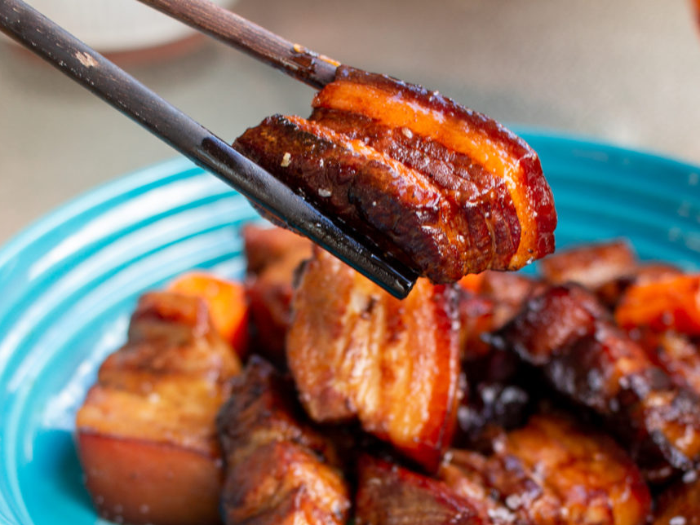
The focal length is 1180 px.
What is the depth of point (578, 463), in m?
0.218
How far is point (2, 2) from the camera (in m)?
0.169
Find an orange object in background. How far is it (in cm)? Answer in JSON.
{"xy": [677, 304], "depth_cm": 23.9}
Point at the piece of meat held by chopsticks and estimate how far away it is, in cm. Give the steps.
Pixel: (412, 174)
Endpoints: (267, 118), (552, 231)
Apparent size = sqrt((552 - 267)^2 + (231 - 118)^2) = 307 px
Physical size ≈ 4.6 cm
Distance = focal length * physical size / apparent size = 1180 * 4.6 / 307 = 17.7 cm
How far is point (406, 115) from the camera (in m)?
0.182
